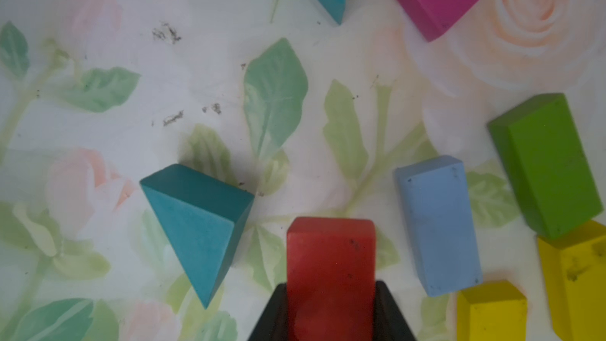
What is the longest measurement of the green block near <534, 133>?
The overall length of the green block near <534, 133> works out to 64 millimeters.

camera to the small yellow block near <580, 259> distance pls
The camera sees the small yellow block near <580, 259> at a depth of 131 millimeters.

